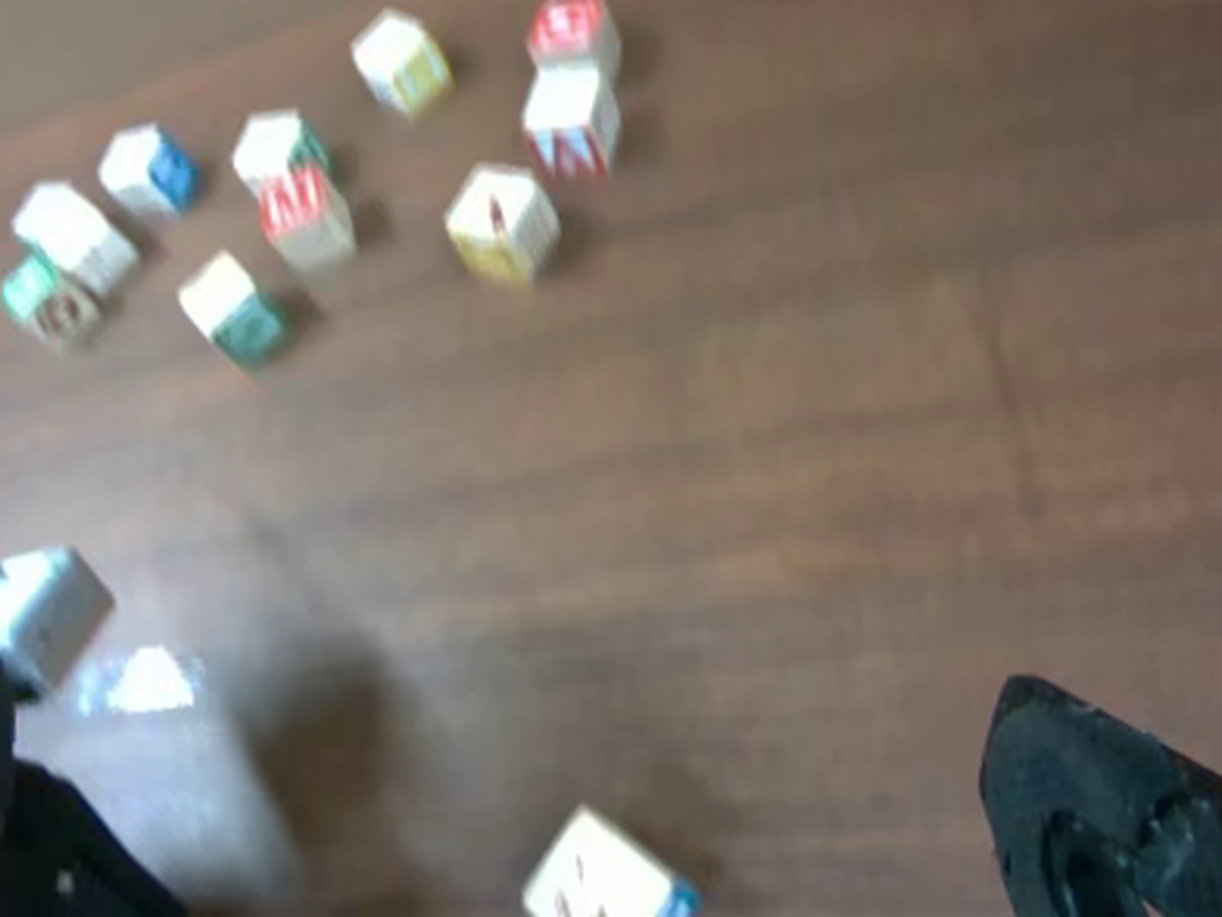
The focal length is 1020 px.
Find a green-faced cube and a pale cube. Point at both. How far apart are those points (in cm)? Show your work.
Green-faced cube: at (241, 319), depth ≈ 43.2 cm
Pale cube: at (503, 213), depth ≈ 39.6 cm
Gap in the image plane ≈ 11.9 cm
Depth gap = 43.2 - 39.6 = 3.6 cm
Distance = √(gap in the image plane² + depth gap²) = √(11.9² + 3.6²) = 12.4 cm
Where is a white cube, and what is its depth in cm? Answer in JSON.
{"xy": [60, 226], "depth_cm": 51.3}
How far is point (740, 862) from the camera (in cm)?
27.0
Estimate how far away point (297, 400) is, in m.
0.423
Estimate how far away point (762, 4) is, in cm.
44.6
